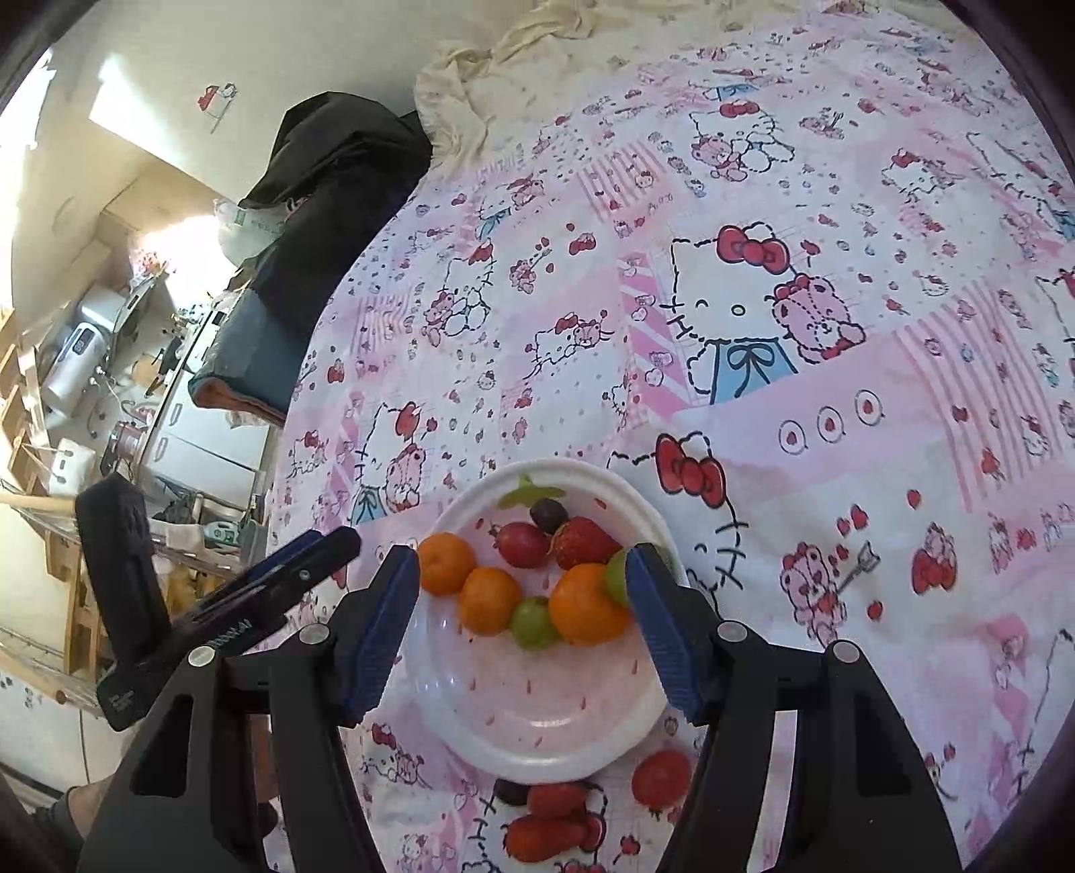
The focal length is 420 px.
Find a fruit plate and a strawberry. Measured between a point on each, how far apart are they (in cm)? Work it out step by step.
Fruit plate: at (557, 714), depth: about 20.7 cm
Strawberry: at (580, 540), depth: about 22.0 cm
Offset in the image plane: about 10.7 cm
Depth offset = 22.0 - 20.7 = 1.3 cm
Straight-line distance = sqrt(offset in the image plane^2 + depth offset^2) = sqrt(10.7^2 + 1.3^2) = 10.8 cm
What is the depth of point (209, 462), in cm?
199.8
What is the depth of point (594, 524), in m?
0.226
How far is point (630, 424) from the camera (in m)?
0.233
